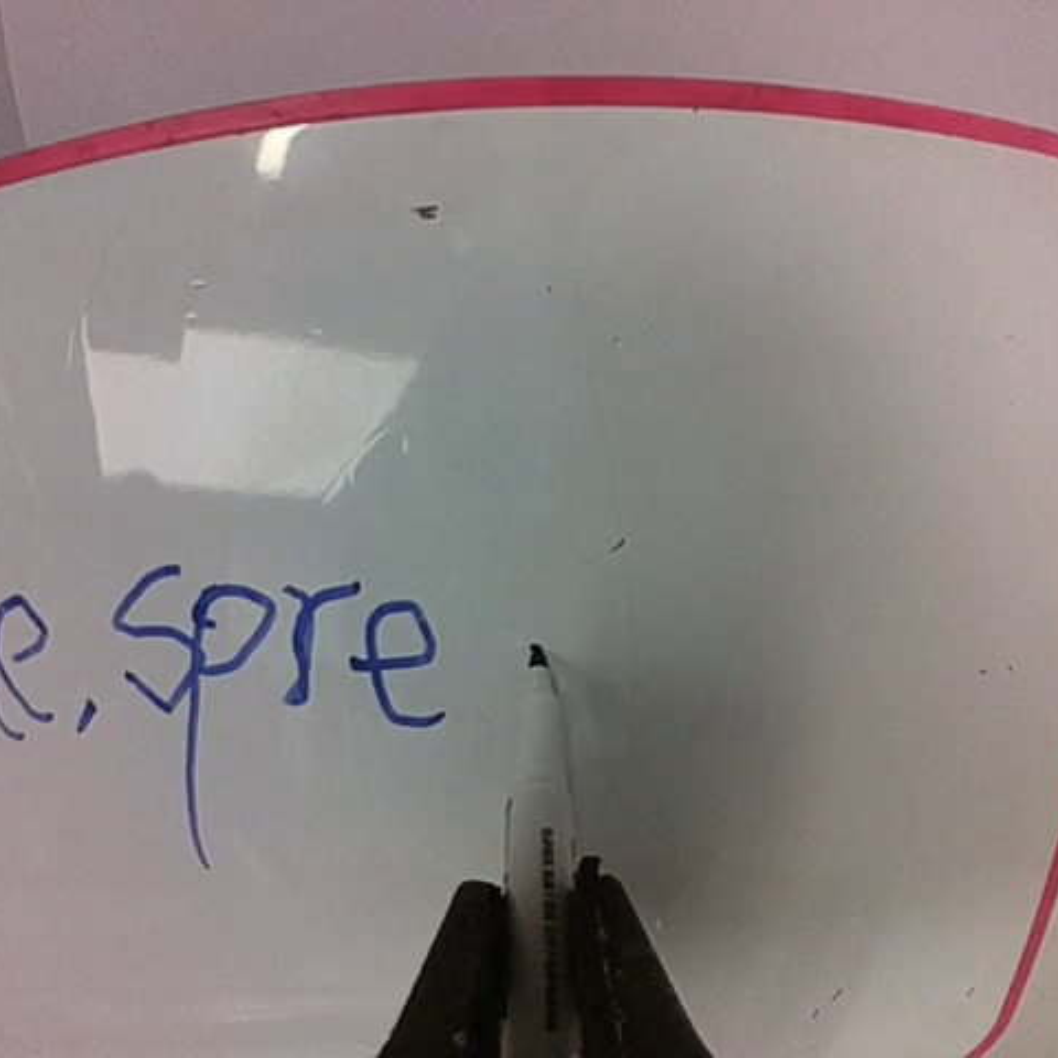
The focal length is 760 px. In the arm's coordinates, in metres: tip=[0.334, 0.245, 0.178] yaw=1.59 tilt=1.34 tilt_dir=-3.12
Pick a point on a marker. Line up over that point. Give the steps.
Marker: at (543, 1026)
Going straight down, the gripper lands at: (551, 911)
Offset right in the image ≈ 0.000 m
Offset up in the image ≈ -0.019 m
Image right, in the arm's axes = (cos(yaw), sin(yaw)) = (cos(1.59), sin(1.59)) = (-0.019, 1.000)
Image up, in the arm's axes = (-sin(yaw), cos(yaw)) = (-1.000, -0.019)
Move = offset right × image right + offset up × image up = 0.000 × (-0.019, 1.000) + (-0.019) × (-1.000, -0.019) = (0.019, 0.000) m
Goal = tip + move = (0.334, 0.245) + (0.019, 0.000) = (0.353, 0.245) m
Length of the move = √(0.019² + 0.000²) = 0.019 m
Lined up to begin with (within 0.02 m)? 0.019 < 0.02, so yes
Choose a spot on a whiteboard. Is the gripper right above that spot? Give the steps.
Whiteboard: at (283, 413)
Going straight down, the gripper lands at: (551, 911)
Offset right in the image ≈ -0.046 m
Offset up in the image ≈ 0.073 m
Image right, in the arm's axes = (cos(yaw), sin(yaw)) = (cos(1.59), sin(1.59)) = (-0.019, 1.000)
Image up, in the arm's axes = (-sin(yaw), cos(yaw)) = (-1.000, -0.019)
Move = offset right × image right + offset up × image up = -0.046 × (-0.019, 1.000) + 0.073 × (-1.000, -0.019) = (-0.072, -0.047) m
Goal = tip + move = (0.334, 0.245) + (-0.072, -0.047) = (0.262, 0.198) m
Length of the move = √((-0.072)² + (-0.047)²) = 0.086 m
Lined up (within 0.02 m)? 0.086 ≥ 0.02, so no
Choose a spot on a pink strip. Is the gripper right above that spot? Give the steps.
Pink strip: at (386, 100)
Going straight down, the gripper lands at: (551, 911)
Offset right in the image ≈ -0.027 m
Offset up in the image ≈ 0.102 m
Image right, in the arm's axes = (cos(yaw), sin(yaw)) = (cos(1.59), sin(1.59)) = (-0.019, 1.000)
Image up, in the arm's axes = (-sin(yaw), cos(yaw)) = (-1.000, -0.019)
Move = offset right × image right + offset up × image up = -0.027 × (-0.019, 1.000) + 0.102 × (-1.000, -0.019) = (-0.101, -0.029) m
Goal = tip + move = (0.334, 0.245) + (-0.101, -0.029) = (0.233, 0.216) m
Length of the move = √((-0.101)² + (-0.029)²) = 0.105 m
Lined up (within 0.02 m)? 0.105 ≥ 0.02, so no
